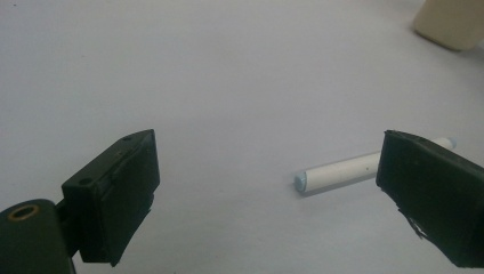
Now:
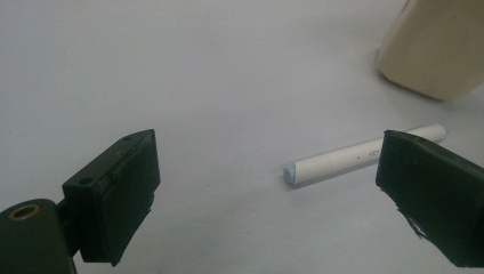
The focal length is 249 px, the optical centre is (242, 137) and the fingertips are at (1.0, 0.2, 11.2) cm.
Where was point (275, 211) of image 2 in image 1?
[286, 218]
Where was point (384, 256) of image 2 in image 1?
[391, 264]
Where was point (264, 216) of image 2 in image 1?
[274, 222]
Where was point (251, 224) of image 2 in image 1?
[262, 230]
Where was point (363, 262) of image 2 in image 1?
[371, 269]
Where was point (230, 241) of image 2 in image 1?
[240, 246]
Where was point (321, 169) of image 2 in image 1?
[331, 178]
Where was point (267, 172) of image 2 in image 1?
[277, 180]
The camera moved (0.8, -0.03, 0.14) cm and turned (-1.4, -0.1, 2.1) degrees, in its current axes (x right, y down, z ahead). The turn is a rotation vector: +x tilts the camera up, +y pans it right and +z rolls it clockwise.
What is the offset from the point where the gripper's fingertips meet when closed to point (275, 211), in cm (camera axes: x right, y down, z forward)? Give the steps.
In image 1: (286, 218)
Lens distortion: small
Without the rotation = (286, 218) rotated by (1.4, 0.1, -2.1) degrees = (289, 210)
Parallax in x = 289 - 275 = 14 px
Pixels from centre = 289 - 242 = 47 px
Depth = (focal length * move right - pixels from centre * move ahead) / parallax = (249 * 0.8 - 47 * 0.14) / 14 = (199.2 - 6.58) / 14 = 192.62 / 14 = 13.8 cm
Right of the camera = (x - centre x) * depth / focal length = (275 - 242) * 13.8 / 249 = 1.8 cm
Down from the camera = (y - centre y) * depth / focal length = (211 - 137) * 13.8 / 249 = 4.1 cm
Offset = (right, down, depth) - fingertips = (1.8, 4.1, 13.8) - (1.0, 0.2, 11.2) = (0.8, 3.9, 2.6) cm
Between the fingers? no
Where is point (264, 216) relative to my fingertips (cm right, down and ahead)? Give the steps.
In image 1: (274, 222)
Lens distortion: small
Without the rotation = (274, 222) rotated by (1.4, 0.1, -2.1) degrees = (277, 214)
Parallax in x = 277 - 264 = 13 px
Pixels from centre = 277 - 242 = 35 px
Depth = (focal length * move right - pixels from centre * move ahead) / parallax = (249 * 0.8 - 35 * 0.14) / 13 = (199.2 - 4.9) / 13 = 194.3 / 13 = 14.9 cm
Right of the camera = (x - centre x) * depth / focal length = (264 - 242) * 14.9 / 249 = 1.3 cm
Down from the camera = (y - centre y) * depth / focal length = (216 - 137) * 14.9 / 249 = 4.7 cm
Offset = (right, down, depth) - fingertips = (1.3, 4.7, 14.9) - (1.0, 0.2, 11.2) = (0.3, 4.5, 3.7) cm
Between the fingers? no
